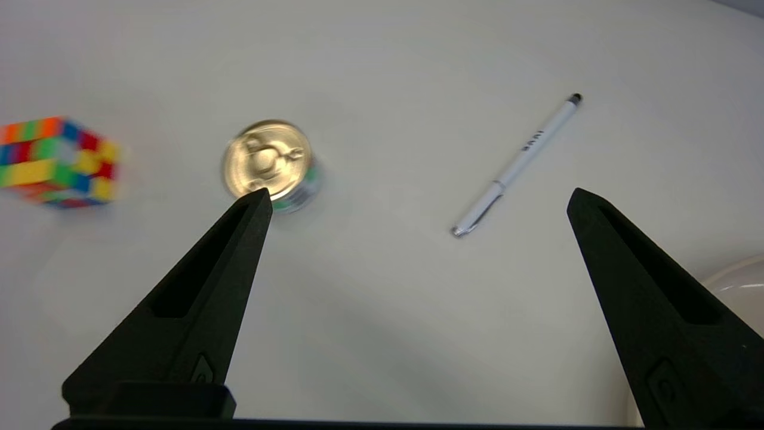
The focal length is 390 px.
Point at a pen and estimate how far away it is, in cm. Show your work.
Location: (515, 163)
Opposite edges: (456, 236), (579, 94)
Size in pixels = √((579 − 456)² + (236 − 94)²) = 188 px
Physical size ≈ 16.1 cm
Distance = focal length × physical size ÷ size in pixels = 390 × 16.1 ÷ 188 = 33.4 cm
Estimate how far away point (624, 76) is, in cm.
32.4
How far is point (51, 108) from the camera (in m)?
0.434
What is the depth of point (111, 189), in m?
0.380
